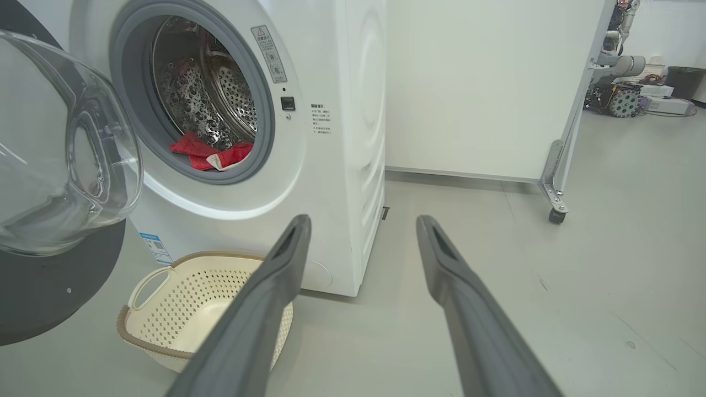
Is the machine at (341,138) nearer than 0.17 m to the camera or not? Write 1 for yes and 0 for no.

0

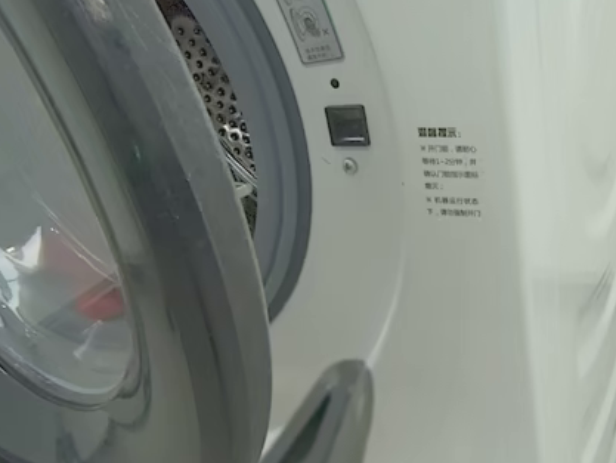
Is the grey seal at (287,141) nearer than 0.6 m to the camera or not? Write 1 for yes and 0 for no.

1

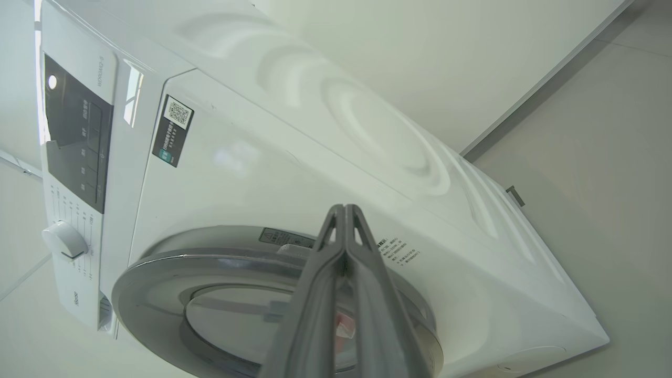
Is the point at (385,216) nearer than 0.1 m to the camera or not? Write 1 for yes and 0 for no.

0

